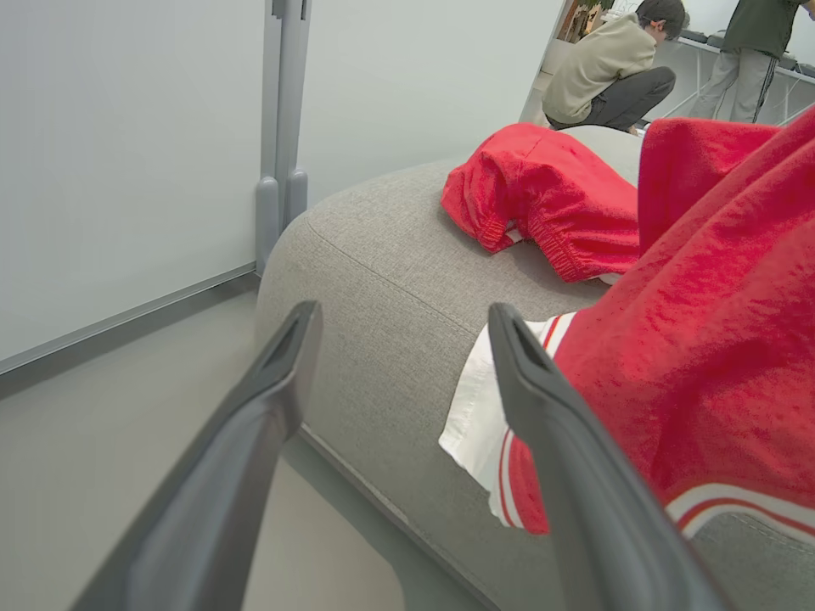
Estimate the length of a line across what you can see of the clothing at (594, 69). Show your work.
Actual size ≈ 25.1 cm
Edge pixels: (574, 44), (608, 86)
Size in the image = sqrt((608 - 574)^2 + (86 - 44)^2) = 54 px
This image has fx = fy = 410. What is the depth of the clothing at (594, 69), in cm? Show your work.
Depth = focal length * actual size / size in the image = 410 * 25.1 / 54 = 190.6 cm
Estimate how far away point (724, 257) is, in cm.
15.6
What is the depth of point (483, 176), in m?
0.35
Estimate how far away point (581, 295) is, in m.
0.34
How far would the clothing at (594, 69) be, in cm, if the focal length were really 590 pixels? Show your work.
Depth = focal length * actual size / size in the image = 590 * 25.1 / 54 = 274.2 cm
